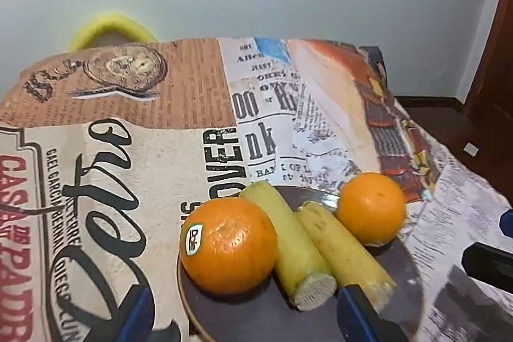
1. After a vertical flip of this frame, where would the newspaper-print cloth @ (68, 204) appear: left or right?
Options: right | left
left
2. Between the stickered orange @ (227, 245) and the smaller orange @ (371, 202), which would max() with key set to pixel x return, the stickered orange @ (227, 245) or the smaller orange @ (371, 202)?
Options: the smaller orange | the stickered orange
the smaller orange
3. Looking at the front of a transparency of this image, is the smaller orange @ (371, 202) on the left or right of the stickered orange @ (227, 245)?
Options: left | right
right
